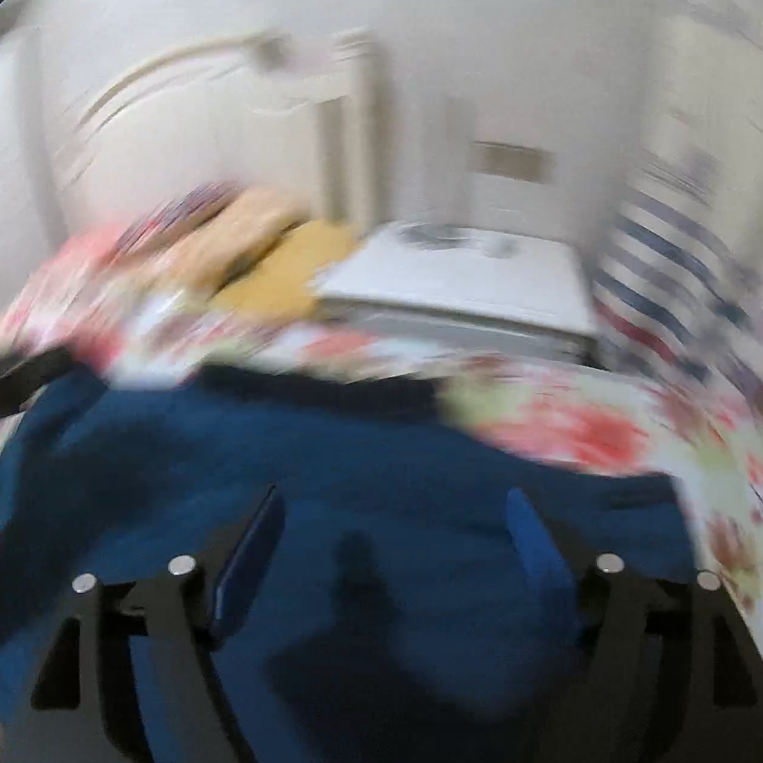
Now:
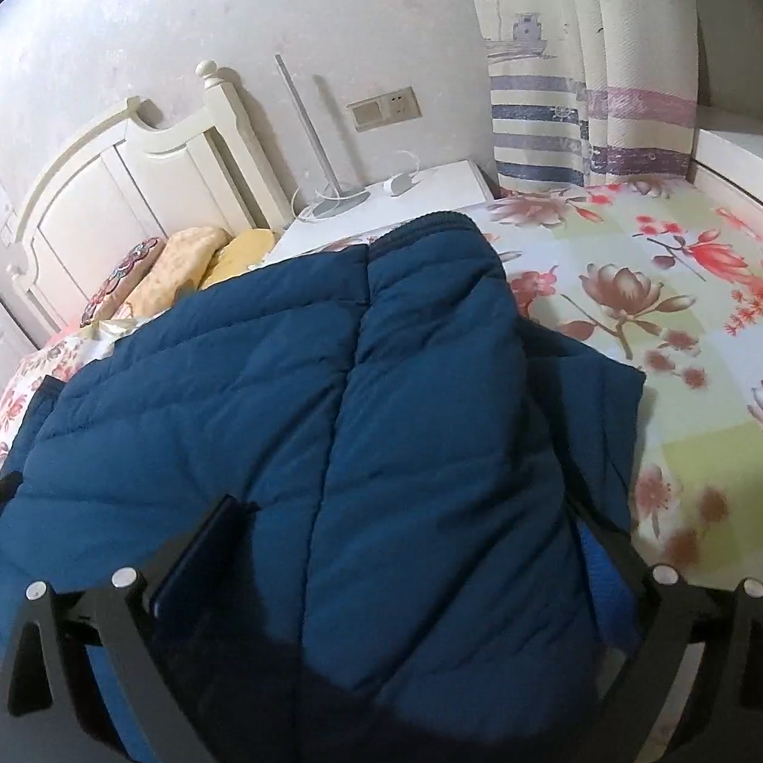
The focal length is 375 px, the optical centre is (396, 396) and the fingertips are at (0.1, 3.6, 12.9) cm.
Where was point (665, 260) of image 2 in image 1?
[757, 516]
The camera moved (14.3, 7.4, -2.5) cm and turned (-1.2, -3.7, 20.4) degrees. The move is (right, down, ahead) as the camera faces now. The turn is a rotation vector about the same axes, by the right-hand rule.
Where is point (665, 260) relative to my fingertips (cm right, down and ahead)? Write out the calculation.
Match in image 1: (757, 516)
Lens distortion: too large to triangulate
Estimated depth ≈ 19.0 cm
Right of the camera ≈ 18.0 cm
Down from the camera ≈ -9.1 cm
From the fingertips = (right, down, depth) − fingertips = (18.0, -9.1, 19.0) − (0.1, 3.6, 12.9) = (17.9, -12.7, 6.1) cm
Between the fingers? no
